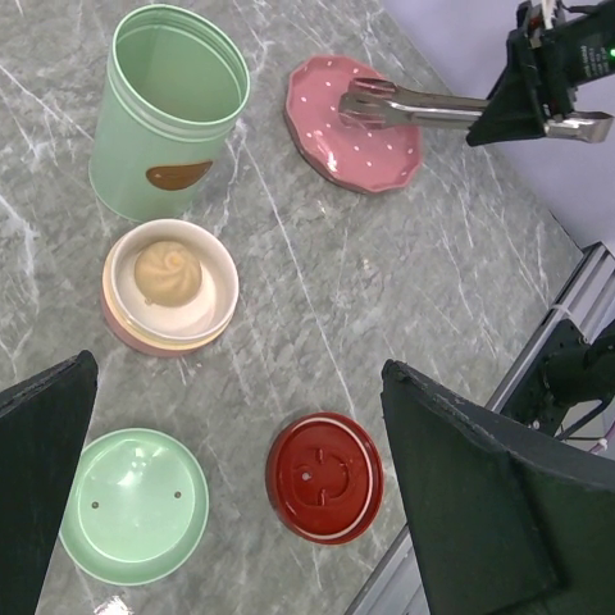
Relative to the gripper, the red lid is on the right.
Relative to the gripper, the bowl at (x=135, y=519) is on the left.
The range from the camera to the red lid is 47.3cm.
